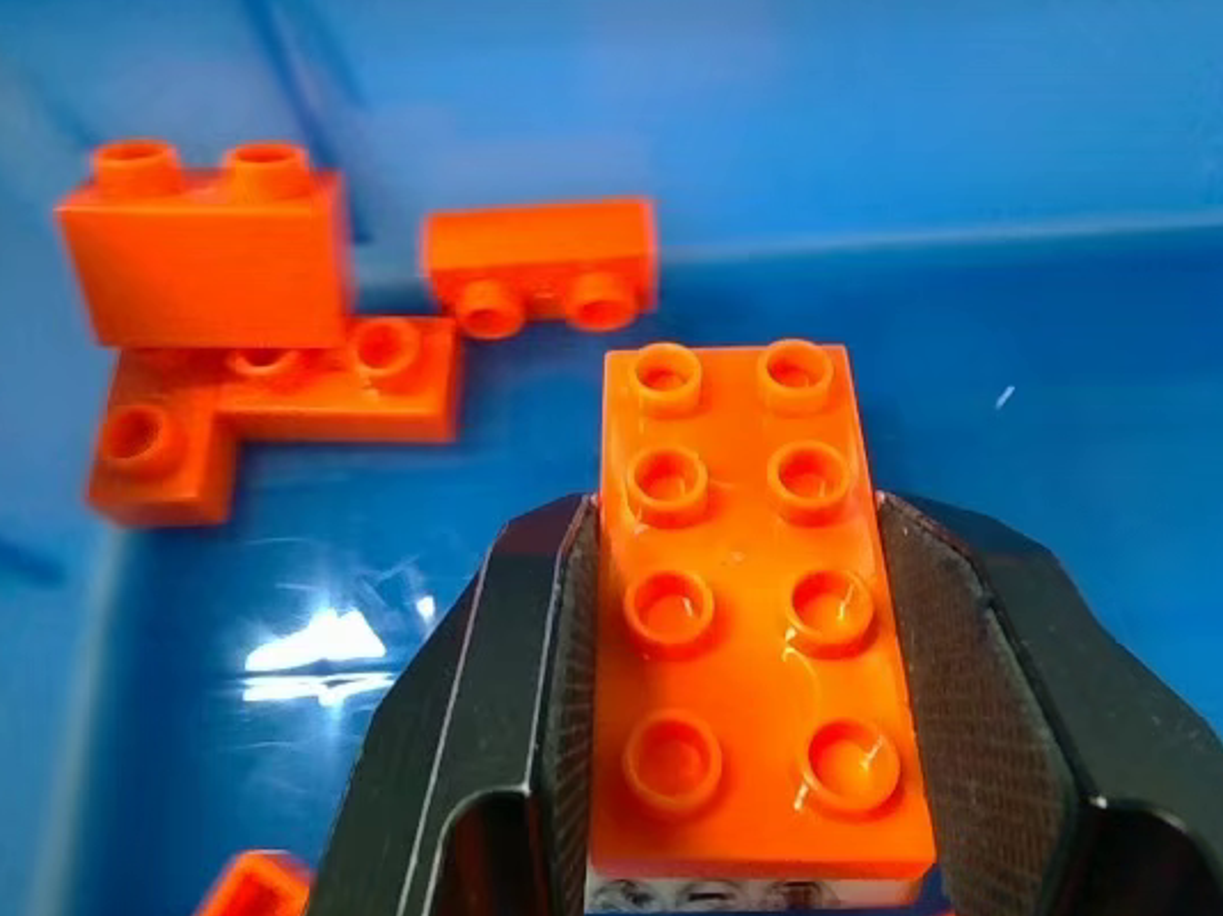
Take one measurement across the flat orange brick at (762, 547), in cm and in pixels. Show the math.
Actual size ≈ 6.4 cm
Endpoints: (762, 346), (762, 907)
Size in pixels = 907 − 346 = 561 px
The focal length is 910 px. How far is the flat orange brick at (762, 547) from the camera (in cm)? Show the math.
Depth = focal length × actual size / size in pixels = 910 × 6.4 / 561 = 10.4 cm
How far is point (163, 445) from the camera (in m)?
0.12
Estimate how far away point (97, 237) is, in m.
0.11
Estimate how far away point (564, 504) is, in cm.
10.2
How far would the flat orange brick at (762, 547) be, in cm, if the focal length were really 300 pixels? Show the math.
Depth = focal length × actual size / size in pixels = 300 × 6.4 / 561 = 3.4 cm
